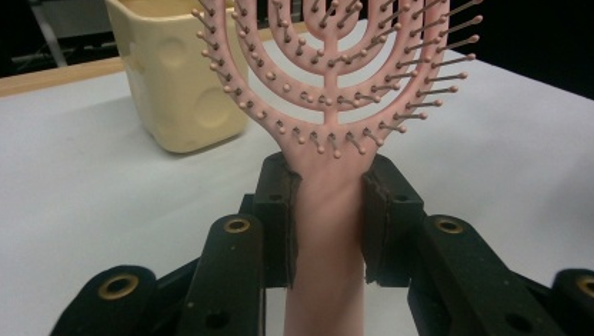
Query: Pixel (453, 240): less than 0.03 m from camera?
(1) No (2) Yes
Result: 1
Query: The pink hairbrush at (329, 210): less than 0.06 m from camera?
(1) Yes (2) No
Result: 2
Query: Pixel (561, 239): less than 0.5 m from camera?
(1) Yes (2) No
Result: 1
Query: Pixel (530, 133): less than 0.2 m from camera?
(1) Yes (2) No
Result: 2
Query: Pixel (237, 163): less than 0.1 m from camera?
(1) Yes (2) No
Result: 2
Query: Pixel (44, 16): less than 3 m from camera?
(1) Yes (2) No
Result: 1
